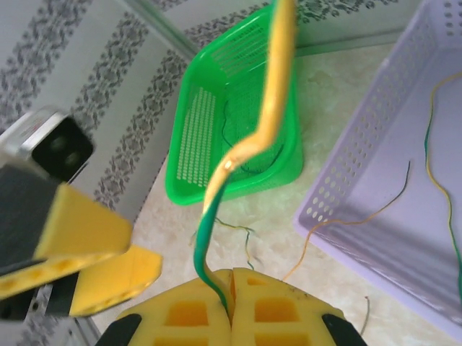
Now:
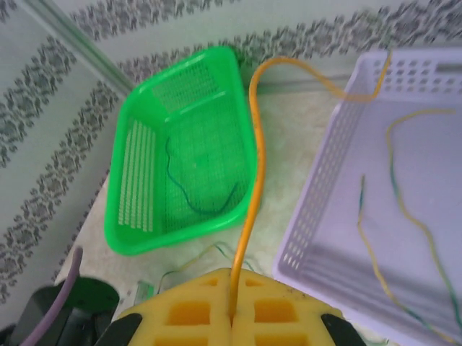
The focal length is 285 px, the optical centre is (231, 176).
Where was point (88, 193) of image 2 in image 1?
[161, 152]
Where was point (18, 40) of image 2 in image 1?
[102, 19]
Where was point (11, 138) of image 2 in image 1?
[100, 104]
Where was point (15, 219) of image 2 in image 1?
[105, 171]
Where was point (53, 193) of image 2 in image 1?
[132, 151]
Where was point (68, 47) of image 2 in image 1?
[141, 20]
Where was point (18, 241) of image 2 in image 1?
[108, 189]
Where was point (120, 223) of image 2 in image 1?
[179, 178]
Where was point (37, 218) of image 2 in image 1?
[122, 172]
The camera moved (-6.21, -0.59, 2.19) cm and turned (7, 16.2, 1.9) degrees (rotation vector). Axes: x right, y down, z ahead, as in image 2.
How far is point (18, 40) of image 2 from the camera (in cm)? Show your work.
Match in image 1: (102, 19)
Lens distortion: small
Without the rotation = (102, 19) rotated by (-7, -16.2, -1.9) degrees = (-5, 43)
Shift in x = -5 - 18 = -23 px
Pixels from centre = -5 - 231 = -236 px
Depth = (focal length * move right - pixels from centre * move ahead) / shift = (285 * (-6.21) - (-236) * 2.19) / (-23) = (-1769.85 - (-516.84)) / (-23) = -1253.01 / (-23) = 54.5 cm
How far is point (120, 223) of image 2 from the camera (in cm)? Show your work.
Match in image 1: (179, 178)
Lens distortion: small
Without the rotation = (179, 178) rotated by (-7, -16.2, -1.9) degrees = (88, 219)
Shift in x = 88 - 120 = -32 px
Pixels from centre = 88 - 231 = -143 px
Depth = (focal length * move right - pixels from centre * move ahead) / shift = (285 * (-6.21) - (-143) * 2.19) / (-32) = (-1769.85 - (-313.17)) / (-32) = -1456.68 / (-32) = 45.5 cm
